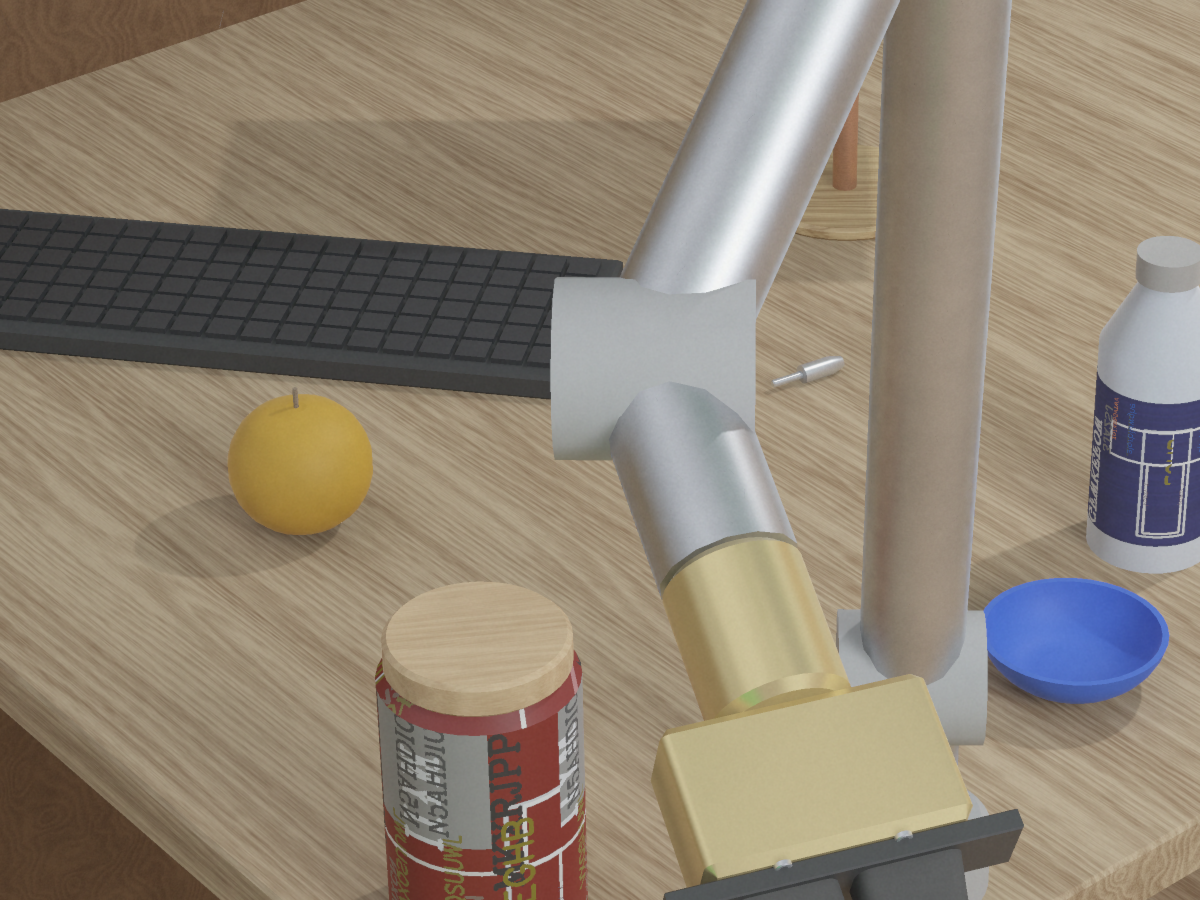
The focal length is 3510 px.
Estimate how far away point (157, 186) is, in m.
2.00
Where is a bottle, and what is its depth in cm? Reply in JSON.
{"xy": [1149, 417], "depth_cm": 159.8}
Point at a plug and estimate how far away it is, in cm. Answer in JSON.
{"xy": [812, 370], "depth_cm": 179.1}
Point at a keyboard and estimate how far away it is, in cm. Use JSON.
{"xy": [282, 302], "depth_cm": 184.3}
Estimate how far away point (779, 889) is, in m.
0.92
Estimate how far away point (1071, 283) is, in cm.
188.0
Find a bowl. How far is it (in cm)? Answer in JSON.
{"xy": [1074, 639], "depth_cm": 158.9}
